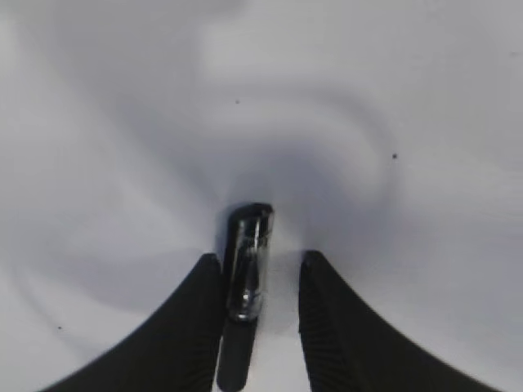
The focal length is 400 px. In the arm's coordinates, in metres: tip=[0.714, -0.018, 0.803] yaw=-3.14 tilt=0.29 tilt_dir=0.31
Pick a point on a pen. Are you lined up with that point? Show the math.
Pen: pixel (248, 274)
Spot straight below the gripper: (259, 264)
Offset right in the image ≈ -0.001 m
Offset up in the image ≈ 0.004 m
Image right, in the arm's axes = (cos(yaw), sin(yaw)) = (cos(-3.14), sin(-3.14)) = (-1.000, -0.002)
Image up, in the arm's axes = (-sin(yaw), cos(yaw)) = (0.002, -1.000)
Move = offset right × image right + offset up × image up = -0.001 × (-1.000, -0.002) + 0.004 × (0.002, -1.000) = (0.001, -0.004) m
New position = tip + move = (0.714, -0.018) + (0.001, -0.004) = (0.715, -0.022) m
Distance to move = √(0.001² + (-0.004)²) = 0.004 m
Lined up (within 0.02 m)? 0.004 < 0.02, so yes
